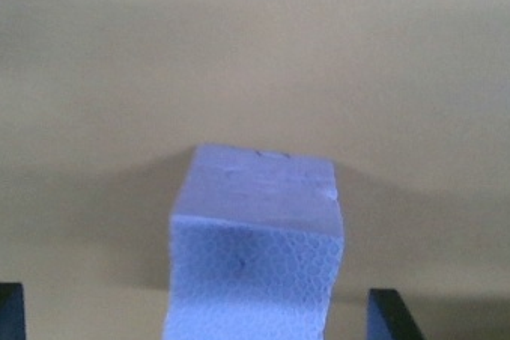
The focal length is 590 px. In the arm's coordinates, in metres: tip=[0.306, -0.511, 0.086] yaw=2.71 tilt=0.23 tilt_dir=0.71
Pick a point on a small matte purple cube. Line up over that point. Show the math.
Small matte purple cube: pixel (253, 255)
Spot straight below the gripper: (209, 265)
Gap right in the picture ≈ 0.014 m
Gap up in the picture ≈ 0.004 m
Picture right, in the arm's axes = (cos(yaw), sin(yaw)) = (cos(2.71), sin(2.71)) = (-0.908, 0.418)
Picture up, in the arm's axes = (-sin(yaw), cos(yaw)) = (-0.418, -0.908)
Move = gap right × picture right + gap up × picture up = 0.014 × (-0.908, 0.418) + 0.004 × (-0.418, -0.908) = (-0.014, 0.002) m
Goal = tip + move = (0.306, -0.511) + (-0.014, 0.002) = (0.292, -0.509) m
Distance to move = √((-0.014)² + 0.002²) = 0.014 m
Lined up to begin with (within 0.02 m)? 0.014 < 0.02, so yes
